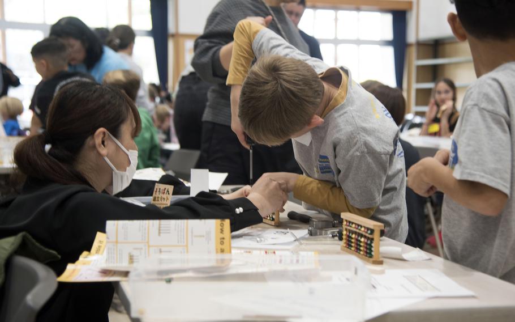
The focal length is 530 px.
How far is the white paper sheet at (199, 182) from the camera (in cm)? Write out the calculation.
Edges: (194, 168), (194, 196)
True size ≈ 8.8 cm
Size in pixels = 196 - 168 = 28 px
Depth = focal length * true size / size in pixels = 530 * 8.8 / 28 = 166.6 cm
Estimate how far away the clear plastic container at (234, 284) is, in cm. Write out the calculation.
Edges: (130, 287), (368, 287)
True size ≈ 36.5 cm
Size in pixels = 368 - 130 = 238 px
Depth = focal length * true size / size in pixels = 530 * 36.5 / 238 = 81.3 cm
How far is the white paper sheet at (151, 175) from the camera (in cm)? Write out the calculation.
Edges: (134, 174), (165, 174)
True size ≈ 13.6 cm
Size in pixels = 165 - 134 = 31 px
Depth = focal length * true size / size in pixels = 530 * 13.6 / 31 = 232.5 cm
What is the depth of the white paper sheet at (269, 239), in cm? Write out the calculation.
Edges: (231, 235), (308, 235)
True size ≈ 19.6 cm
Size in pixels = 308 - 231 = 77 px
Depth = focal length * true size / size in pixels = 530 * 19.6 / 77 = 134.9 cm
